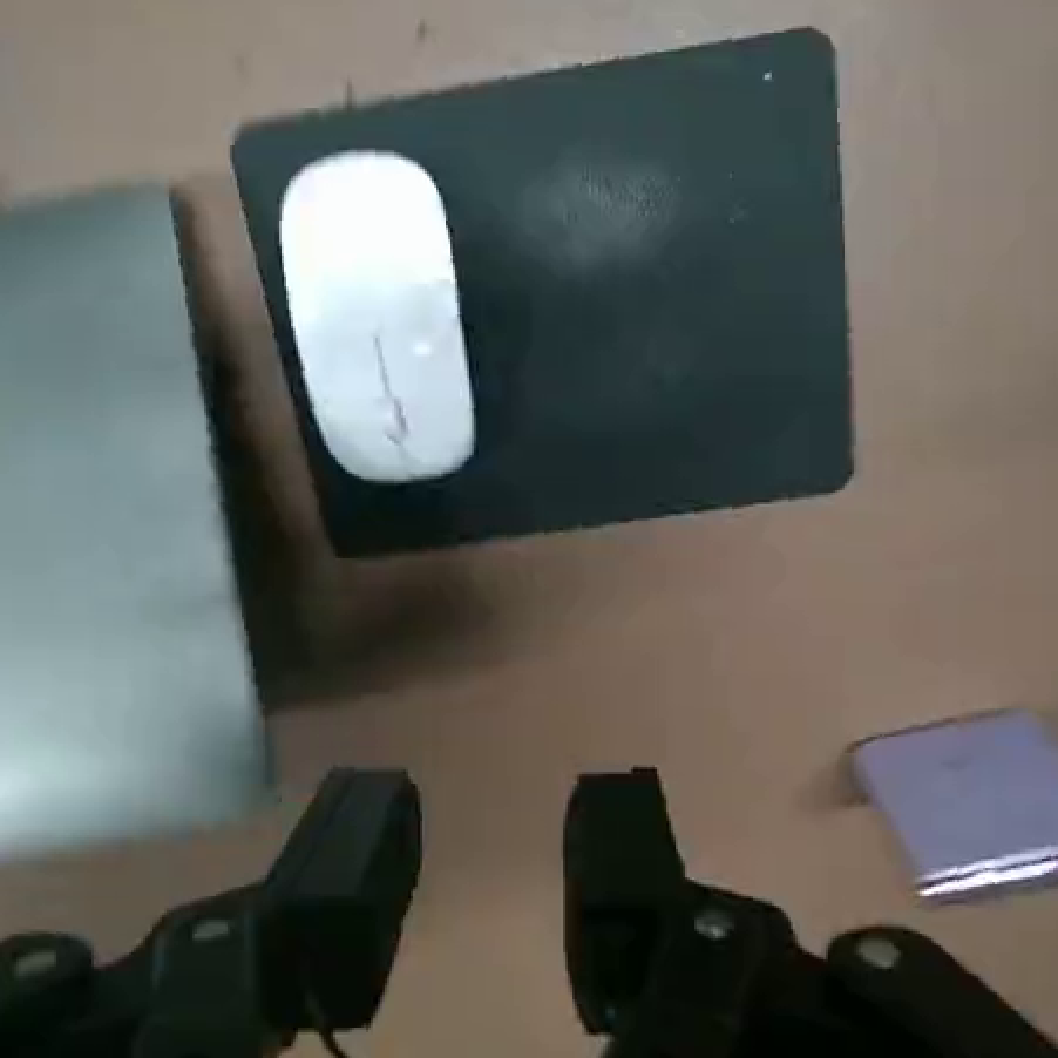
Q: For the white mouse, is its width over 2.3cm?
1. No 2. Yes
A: 2. Yes
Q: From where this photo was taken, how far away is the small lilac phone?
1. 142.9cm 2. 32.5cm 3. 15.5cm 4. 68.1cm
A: 2. 32.5cm
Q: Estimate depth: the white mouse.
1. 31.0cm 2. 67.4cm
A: 1. 31.0cm
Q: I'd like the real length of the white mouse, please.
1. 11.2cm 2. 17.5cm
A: 1. 11.2cm
